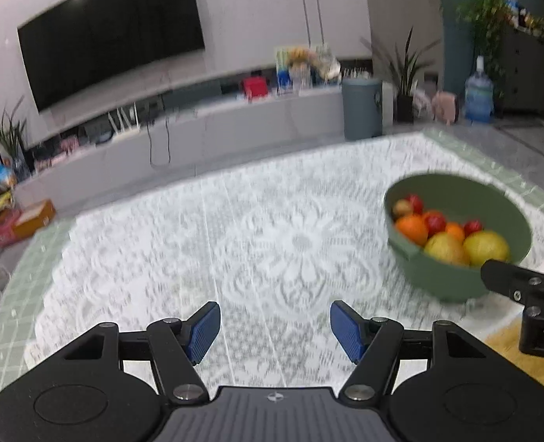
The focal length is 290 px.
How far off is the surface at (197, 390) from whoever took this picture? I need it in cm.
around 6cm
How far into the scene is the surface at (57, 321), counting from the camera? I need it in cm.
around 34cm
Work out whether the surface at (284, 123) or the surface at (64, 266) is the more distant one.
the surface at (284, 123)
From this vantage point, how far off is the surface at (360, 139)? I need it in cm.
around 172cm
Estimate how far the surface at (360, 139) lies from the surface at (197, 390) in the physical scene. I need it in cm.
around 184cm
